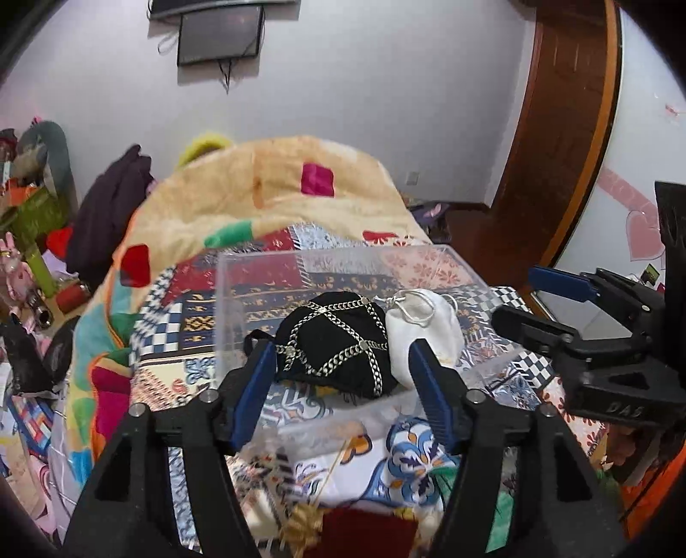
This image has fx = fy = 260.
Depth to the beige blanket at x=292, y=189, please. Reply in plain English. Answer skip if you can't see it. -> 588 millimeters or so.
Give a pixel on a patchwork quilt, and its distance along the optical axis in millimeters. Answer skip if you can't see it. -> x=180, y=309, 258 millimeters
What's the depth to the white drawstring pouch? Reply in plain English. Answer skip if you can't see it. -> That's 228 millimeters.
